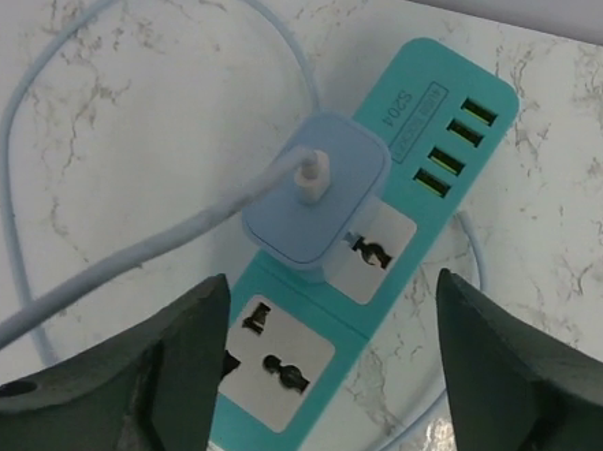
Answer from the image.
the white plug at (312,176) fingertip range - 4 cm
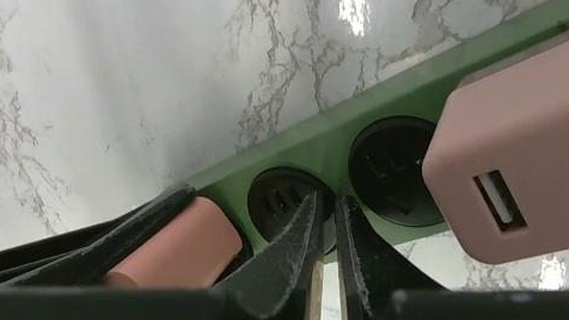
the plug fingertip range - 8 cm
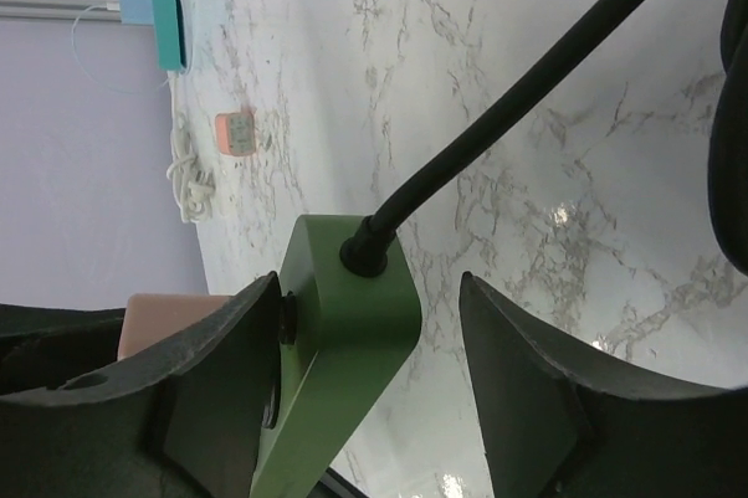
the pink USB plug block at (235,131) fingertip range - 35 cm
